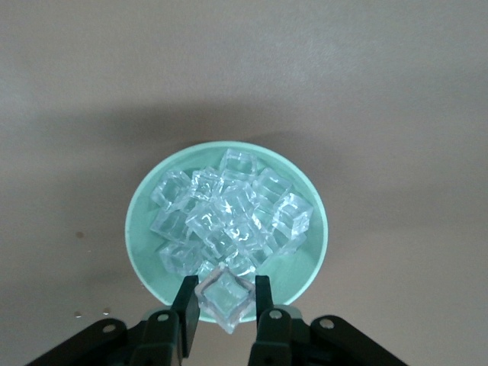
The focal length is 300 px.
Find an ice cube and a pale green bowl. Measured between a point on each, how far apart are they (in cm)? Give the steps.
Ice cube: pixel (173, 184), depth ~ 20.1 cm
Pale green bowl: pixel (292, 274), depth ~ 21.1 cm
Offset in the image plane ~ 10.4 cm
Depth offset = 21.1 - 20.1 = 1.0 cm
Straight-line distance = sqrt(offset in the image plane**2 + depth offset**2) = sqrt(10.4**2 + 1.0**2) = 10.4 cm
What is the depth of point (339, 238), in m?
0.25
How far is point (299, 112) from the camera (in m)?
0.22
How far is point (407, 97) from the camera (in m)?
0.22
